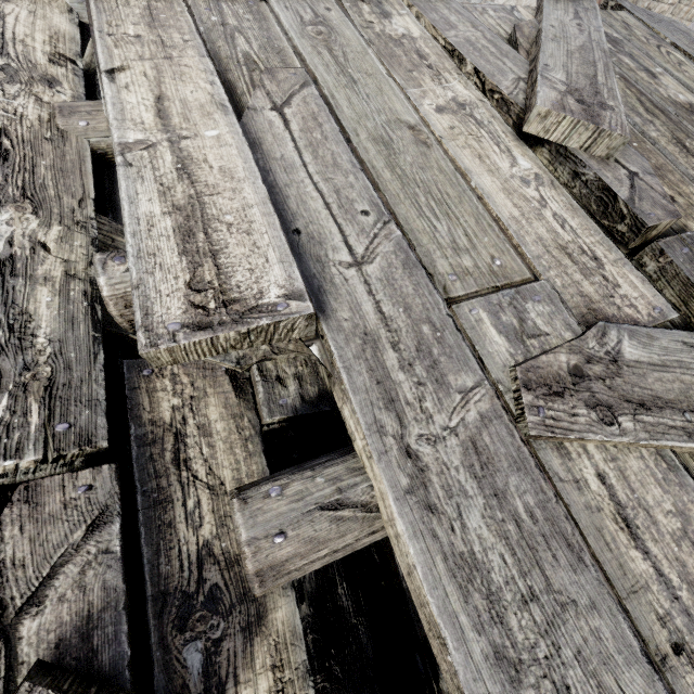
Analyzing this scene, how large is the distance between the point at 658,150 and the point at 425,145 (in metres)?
1.92

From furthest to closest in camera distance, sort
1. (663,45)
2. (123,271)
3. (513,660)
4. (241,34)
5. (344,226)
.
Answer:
(663,45) → (241,34) → (344,226) → (123,271) → (513,660)

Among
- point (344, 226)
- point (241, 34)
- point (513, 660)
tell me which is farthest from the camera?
point (241, 34)

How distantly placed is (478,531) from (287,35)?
320cm

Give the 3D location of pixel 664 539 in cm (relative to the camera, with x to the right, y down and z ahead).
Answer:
(112, 68, 122)

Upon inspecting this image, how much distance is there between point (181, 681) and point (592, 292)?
239 centimetres

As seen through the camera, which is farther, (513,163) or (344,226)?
(513,163)

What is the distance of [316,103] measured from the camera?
2.06m

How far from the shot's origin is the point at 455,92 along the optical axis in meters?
2.41

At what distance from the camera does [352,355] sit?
52.6 inches

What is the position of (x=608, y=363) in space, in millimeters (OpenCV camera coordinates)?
(1118, 72, 1481)

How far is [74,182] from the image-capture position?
1677 millimetres

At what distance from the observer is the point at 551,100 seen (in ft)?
6.73

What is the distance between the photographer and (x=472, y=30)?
284 cm

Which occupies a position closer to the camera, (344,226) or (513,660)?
(513,660)

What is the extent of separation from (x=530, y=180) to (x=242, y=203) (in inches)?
67.2

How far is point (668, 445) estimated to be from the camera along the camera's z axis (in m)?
1.33

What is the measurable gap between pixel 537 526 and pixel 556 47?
333cm

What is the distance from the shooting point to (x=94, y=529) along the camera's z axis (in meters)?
1.17

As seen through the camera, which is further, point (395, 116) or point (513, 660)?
point (395, 116)

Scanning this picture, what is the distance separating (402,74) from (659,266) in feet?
6.69

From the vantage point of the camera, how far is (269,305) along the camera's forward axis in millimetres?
1196

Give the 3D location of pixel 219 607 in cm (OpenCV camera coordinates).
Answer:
(-51, 104, 138)
